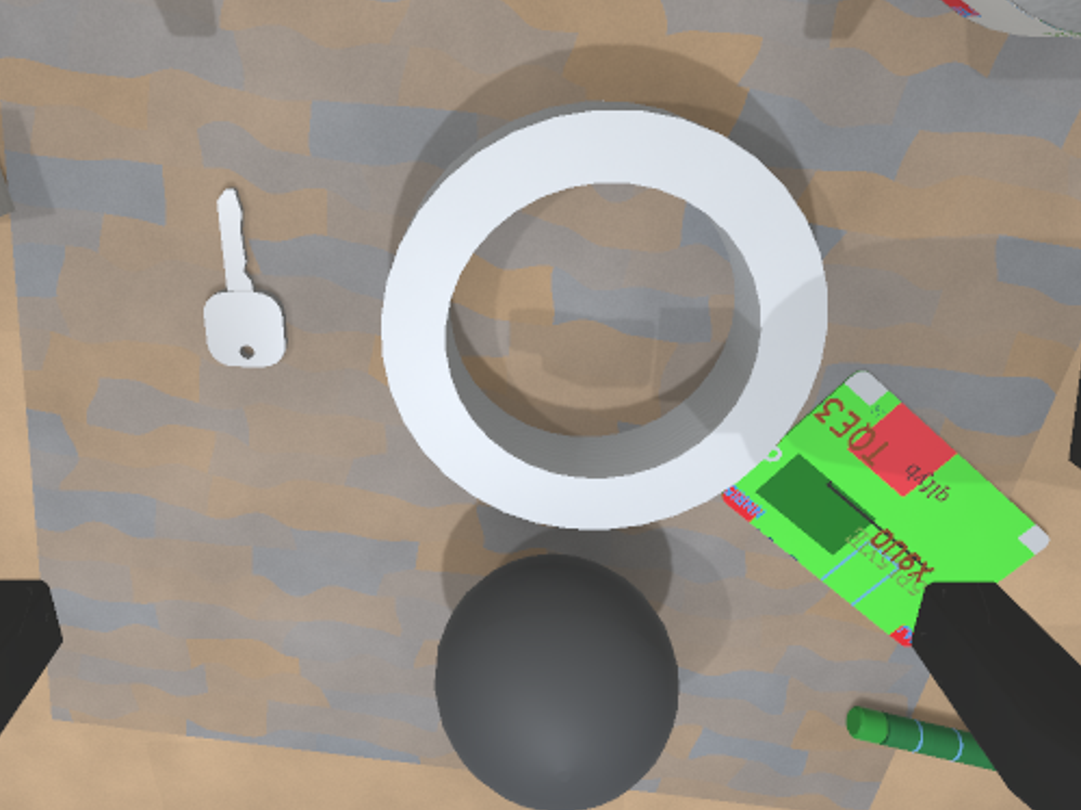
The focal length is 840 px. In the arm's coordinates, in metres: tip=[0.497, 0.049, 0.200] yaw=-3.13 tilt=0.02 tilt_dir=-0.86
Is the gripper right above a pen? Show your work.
Pen: at (915, 737)
Where the gripper would land: (491, 299)
Offset right in the picture ≈ 0.136 m
Offset up in the picture ≈ -0.143 m
Picture right, in the arm's axes = (cos(yaw), sin(yaw)) = (cos(-3.13), sin(-3.13)) = (-1.000, -0.012)
Picture up, in the arm's axes = (-sin(yaw), cos(yaw)) = (0.012, -1.000)
Move = offset right × picture right + offset up × picture up = 0.136 × (-1.000, -0.012) + (-0.143) × (0.012, -1.000) = (-0.138, 0.141) m
New position = tip + move = (0.497, 0.049) + (-0.138, 0.141) = (0.359, 0.190) m
Distance to move = √((-0.138)² + 0.141²) = 0.197 m
Lined up (within 0.02 m)? 0.197 ≥ 0.02, so no
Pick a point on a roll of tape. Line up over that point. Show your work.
Roll of tape: at (657, 449)
Where the gripper would land: (491, 299)
Offset right in the picture ≈ 0.045 m
Offset up in the picture ≈ -0.037 m
Picture right, in the arm's axes = (cos(yaw), sin(yaw)) = (cos(-3.13), sin(-3.13)) = (-1.000, -0.012)
Picture up, in the arm's axes = (-sin(yaw), cos(yaw)) = (0.012, -1.000)
Move = offset right × picture right + offset up × picture up = 0.045 × (-1.000, -0.012) + (-0.037) × (0.012, -1.000) = (-0.045, 0.036) m
New position = tip + move = (0.497, 0.049) + (-0.045, 0.036) = (0.452, 0.085) m
Distance to move = √((-0.045)² + 0.036²) = 0.058 m
Lined up to begin with (within 0.02 m)? 0.058 ≥ 0.02, so no
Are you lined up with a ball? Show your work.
Ball: at (557, 683)
Where the gripper would land: (491, 299)
Offset right in the picture ≈ 0.017 m
Offset up in the picture ≈ -0.077 m
Picture right, in the arm's axes = (cos(yaw), sin(yaw)) = (cos(-3.13), sin(-3.13)) = (-1.000, -0.012)
Picture up, in the arm's axes = (-sin(yaw), cos(yaw)) = (0.012, -1.000)
Move = offset right × picture right + offset up × picture up = 0.017 × (-1.000, -0.012) + (-0.077) × (0.012, -1.000) = (-0.018, 0.077) m
New position = tip + move = (0.497, 0.049) + (-0.018, 0.077) = (0.479, 0.126) m
Distance to move = √((-0.018)² + 0.077²) = 0.079 m
Lined up (within 0.02 m)? 0.079 ≥ 0.02, so no
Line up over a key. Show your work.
Key: at (241, 302)
Where the gripper would land: (491, 299)
Offset right in the picture ≈ -0.066 m
Offset up in the picture ≈ 0.001 m
Picture right, in the arm's axes = (cos(yaw), sin(yaw)) = (cos(-3.13), sin(-3.13)) = (-1.000, -0.012)
Picture up, in the arm's axes = (-sin(yaw), cos(yaw)) = (0.012, -1.000)
Move = offset right × picture right + offset up × picture up = -0.066 × (-1.000, -0.012) + 0.001 × (0.012, -1.000) = (0.066, 0.000) m
New position = tip + move = (0.497, 0.049) + (0.066, 0.000) = (0.563, 0.049) m
Distance to move = √(0.066² + 0.000²) = 0.066 m
Lined up to begin with (within 0.02 m)? 0.066 ≥ 0.02, so no
